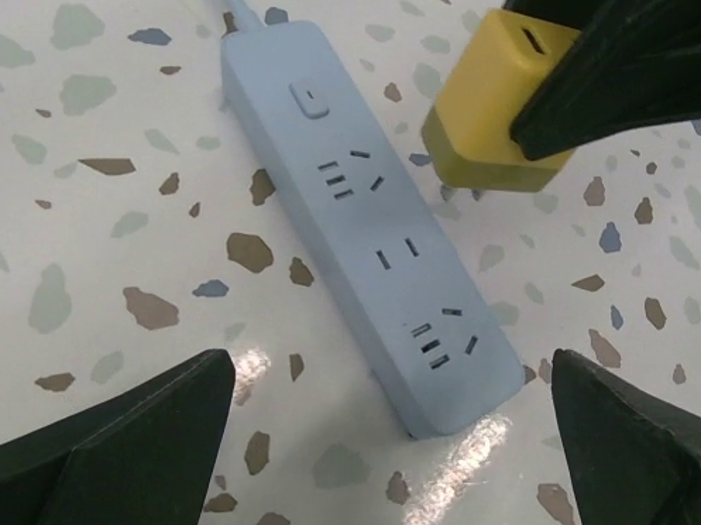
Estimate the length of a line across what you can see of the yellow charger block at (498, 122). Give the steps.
Real span ≈ 4.9 cm
Opposite edges: (494, 189), (505, 10)
Apparent span = √((505 - 494)² + (189 - 10)²) = 179 px
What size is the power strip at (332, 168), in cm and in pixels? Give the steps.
Real span ≈ 17.0 cm
Opposite edges: (254, 32), (476, 418)
Apparent span = √((476 - 254)² + (418 - 32)²) = 445 px
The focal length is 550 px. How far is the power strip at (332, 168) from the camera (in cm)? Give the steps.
Depth = focal length · real span / apparent span = 550 · 17.0 / 445 = 21.0 cm
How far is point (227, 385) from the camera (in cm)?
14.4
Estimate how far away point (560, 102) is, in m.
0.13
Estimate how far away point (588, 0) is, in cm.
15.2
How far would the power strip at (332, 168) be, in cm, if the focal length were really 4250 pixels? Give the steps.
Depth = focal length · real span / apparent span = 4250 · 17.0 / 445 = 162.4 cm
